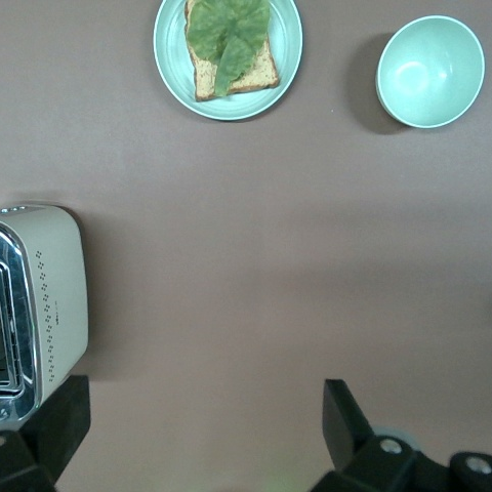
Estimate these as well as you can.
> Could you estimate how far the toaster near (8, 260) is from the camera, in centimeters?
43.0 cm
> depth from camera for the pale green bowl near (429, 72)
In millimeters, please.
538 mm
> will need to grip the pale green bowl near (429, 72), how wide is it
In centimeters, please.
13.4 cm
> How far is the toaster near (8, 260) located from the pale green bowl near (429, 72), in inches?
23.0 in
